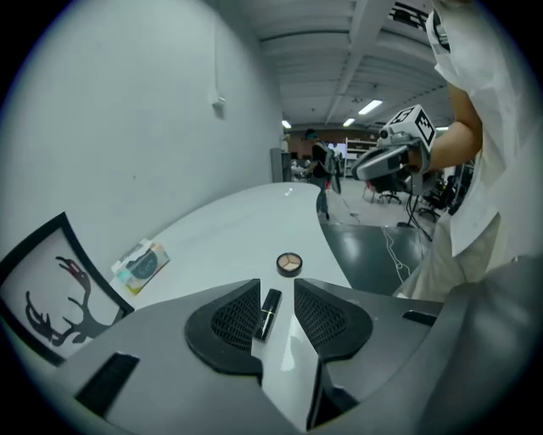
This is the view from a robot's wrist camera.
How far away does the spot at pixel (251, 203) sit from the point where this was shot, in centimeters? The camera is 56.8 centimeters from the spot at pixel (251, 203).
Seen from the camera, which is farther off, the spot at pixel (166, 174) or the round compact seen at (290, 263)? The spot at pixel (166, 174).
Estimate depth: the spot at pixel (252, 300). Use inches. I'd say 3.8 inches.
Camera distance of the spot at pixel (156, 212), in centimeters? The spot at pixel (156, 212) sits about 37.1 centimeters away.
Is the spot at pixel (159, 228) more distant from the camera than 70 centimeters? No
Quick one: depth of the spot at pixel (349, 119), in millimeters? Approximately 3818 millimeters.
